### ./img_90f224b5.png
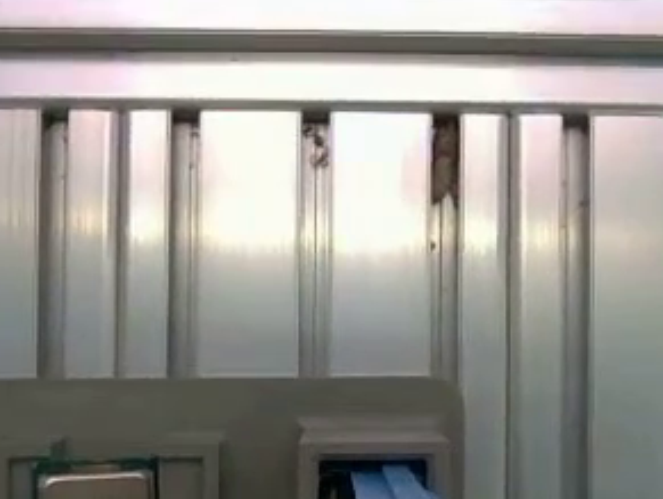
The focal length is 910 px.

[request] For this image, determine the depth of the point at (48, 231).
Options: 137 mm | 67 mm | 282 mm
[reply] 282 mm
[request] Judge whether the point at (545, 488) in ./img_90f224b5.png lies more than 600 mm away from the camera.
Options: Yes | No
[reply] No
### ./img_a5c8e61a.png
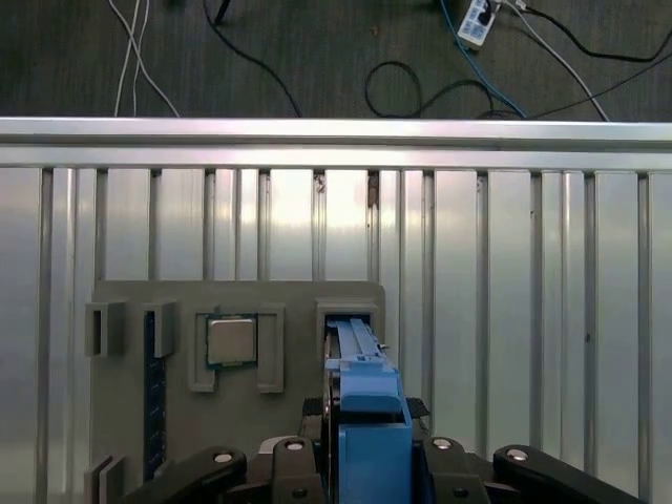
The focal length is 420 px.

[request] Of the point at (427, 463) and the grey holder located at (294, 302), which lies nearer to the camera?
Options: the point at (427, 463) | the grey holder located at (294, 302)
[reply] the point at (427, 463)
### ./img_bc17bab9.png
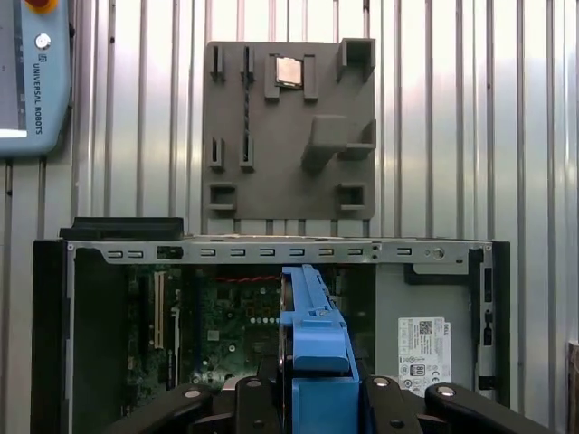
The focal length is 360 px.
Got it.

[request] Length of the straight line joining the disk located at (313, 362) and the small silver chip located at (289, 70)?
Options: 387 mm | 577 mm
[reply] 387 mm
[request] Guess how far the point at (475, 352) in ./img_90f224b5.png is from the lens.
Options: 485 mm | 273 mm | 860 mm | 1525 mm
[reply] 273 mm
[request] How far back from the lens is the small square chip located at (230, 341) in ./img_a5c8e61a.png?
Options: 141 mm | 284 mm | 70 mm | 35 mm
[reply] 284 mm
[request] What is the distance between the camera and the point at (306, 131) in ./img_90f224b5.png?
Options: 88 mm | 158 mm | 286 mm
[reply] 286 mm
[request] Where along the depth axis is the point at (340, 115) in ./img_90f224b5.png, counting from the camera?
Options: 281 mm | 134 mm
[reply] 281 mm
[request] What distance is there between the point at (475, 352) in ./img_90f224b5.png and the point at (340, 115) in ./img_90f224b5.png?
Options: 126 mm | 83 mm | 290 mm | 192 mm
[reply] 83 mm
